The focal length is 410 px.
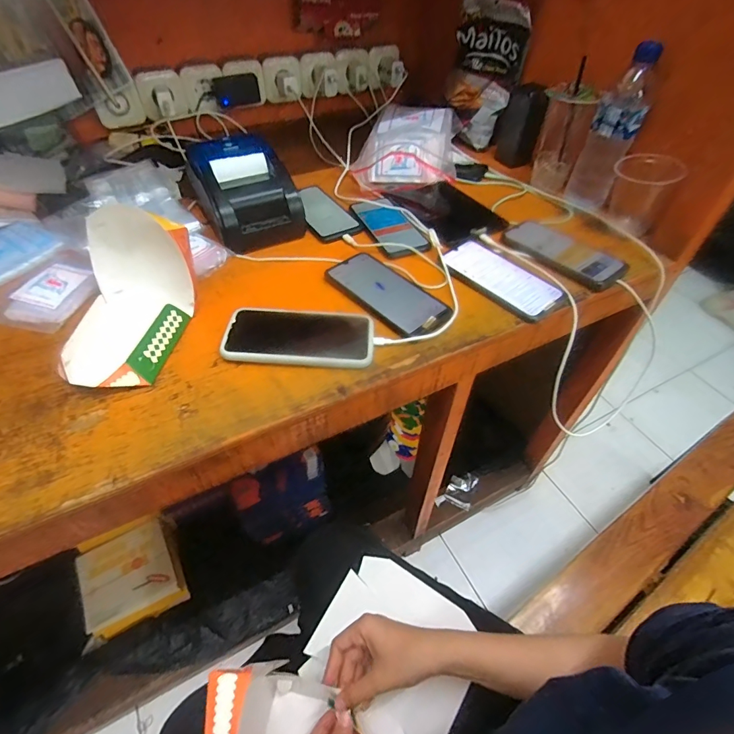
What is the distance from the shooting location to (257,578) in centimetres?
95.4

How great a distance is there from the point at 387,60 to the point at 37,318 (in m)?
0.914

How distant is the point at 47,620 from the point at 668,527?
52.05 inches

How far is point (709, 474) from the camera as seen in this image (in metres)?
0.801

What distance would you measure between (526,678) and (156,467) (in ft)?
1.288

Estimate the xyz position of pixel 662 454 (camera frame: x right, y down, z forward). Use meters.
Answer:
(1.006, 0.295, 1.399)

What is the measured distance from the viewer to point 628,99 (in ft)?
2.020

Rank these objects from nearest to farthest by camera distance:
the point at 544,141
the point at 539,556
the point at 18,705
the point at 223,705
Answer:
the point at 223,705 → the point at 544,141 → the point at 18,705 → the point at 539,556

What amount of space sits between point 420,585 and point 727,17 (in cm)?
84.2

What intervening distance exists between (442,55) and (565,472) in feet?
4.089

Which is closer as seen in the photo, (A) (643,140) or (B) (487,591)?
(A) (643,140)

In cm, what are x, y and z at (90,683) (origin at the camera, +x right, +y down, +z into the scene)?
(-57.6, 65.7, 84.9)

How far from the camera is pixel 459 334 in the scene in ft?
1.642

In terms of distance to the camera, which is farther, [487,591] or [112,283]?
[487,591]

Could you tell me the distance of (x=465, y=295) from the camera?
0.549m

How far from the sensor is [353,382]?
0.449 meters

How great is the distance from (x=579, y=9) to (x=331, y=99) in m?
0.509

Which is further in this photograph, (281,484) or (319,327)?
(281,484)

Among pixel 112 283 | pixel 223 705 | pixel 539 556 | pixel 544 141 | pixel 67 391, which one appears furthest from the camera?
pixel 539 556

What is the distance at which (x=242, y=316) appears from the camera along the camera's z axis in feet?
1.622

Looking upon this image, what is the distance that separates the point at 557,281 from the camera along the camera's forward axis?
57.1cm

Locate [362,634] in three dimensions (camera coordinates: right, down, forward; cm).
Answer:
(-0.5, 28.5, 43.9)

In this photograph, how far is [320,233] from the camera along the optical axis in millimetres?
642
